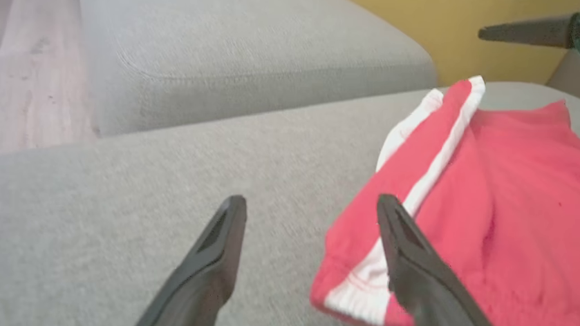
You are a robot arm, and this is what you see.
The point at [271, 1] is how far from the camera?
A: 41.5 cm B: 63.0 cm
B
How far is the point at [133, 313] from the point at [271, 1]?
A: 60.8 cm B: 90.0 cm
A
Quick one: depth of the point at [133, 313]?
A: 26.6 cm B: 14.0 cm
B
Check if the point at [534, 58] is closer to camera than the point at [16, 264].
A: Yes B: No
B
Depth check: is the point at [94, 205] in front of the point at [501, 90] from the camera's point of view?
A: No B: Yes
B
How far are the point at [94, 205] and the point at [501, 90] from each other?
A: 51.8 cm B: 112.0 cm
A
